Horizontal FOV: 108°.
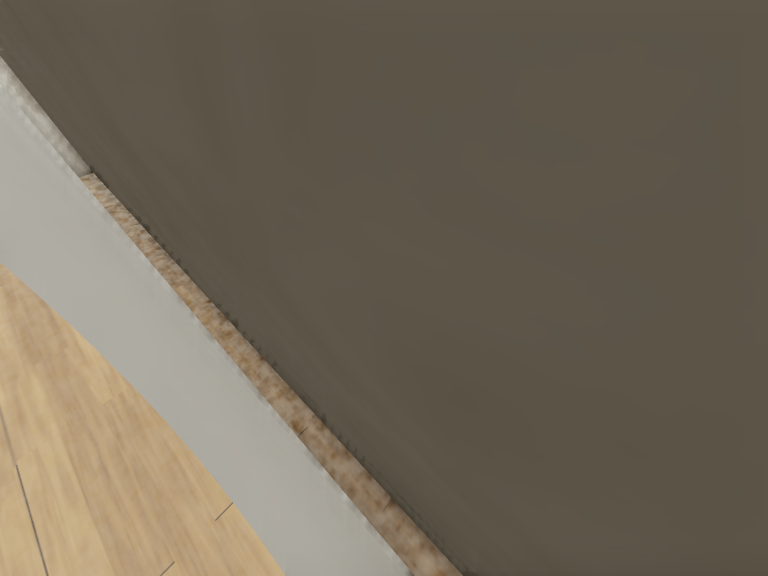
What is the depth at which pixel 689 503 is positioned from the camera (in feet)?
0.397

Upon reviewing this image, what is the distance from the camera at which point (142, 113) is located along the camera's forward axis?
1.131 ft

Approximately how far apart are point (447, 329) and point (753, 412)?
0.370 feet

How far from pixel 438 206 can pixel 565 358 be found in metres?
0.086

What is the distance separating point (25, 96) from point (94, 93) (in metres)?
2.511

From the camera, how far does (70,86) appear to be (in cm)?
59.3

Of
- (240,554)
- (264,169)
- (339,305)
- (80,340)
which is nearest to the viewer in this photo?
(264,169)

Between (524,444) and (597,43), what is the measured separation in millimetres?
205

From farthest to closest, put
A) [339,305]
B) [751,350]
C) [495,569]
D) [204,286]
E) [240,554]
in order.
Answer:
[204,286] > [240,554] > [495,569] > [339,305] > [751,350]

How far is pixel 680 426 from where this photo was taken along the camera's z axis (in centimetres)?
10.4

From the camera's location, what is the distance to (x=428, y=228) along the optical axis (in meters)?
0.132

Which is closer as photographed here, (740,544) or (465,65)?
(465,65)

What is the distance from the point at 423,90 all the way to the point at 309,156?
0.289 ft

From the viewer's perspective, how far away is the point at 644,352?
97mm

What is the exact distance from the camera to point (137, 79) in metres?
0.286

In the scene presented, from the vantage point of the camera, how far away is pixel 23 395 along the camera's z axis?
45.74 inches

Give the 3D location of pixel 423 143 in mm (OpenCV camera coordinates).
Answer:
(15, -56, 108)

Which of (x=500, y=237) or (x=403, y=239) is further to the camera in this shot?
(x=403, y=239)

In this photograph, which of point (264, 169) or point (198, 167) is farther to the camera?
point (198, 167)

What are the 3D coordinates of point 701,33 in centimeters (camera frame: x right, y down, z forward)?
(6.2, -5.0, 5.4)

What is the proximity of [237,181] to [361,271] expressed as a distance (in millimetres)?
162

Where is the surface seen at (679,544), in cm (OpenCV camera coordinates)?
(14.8, 12.9, 14.0)

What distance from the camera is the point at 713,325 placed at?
3.13 inches
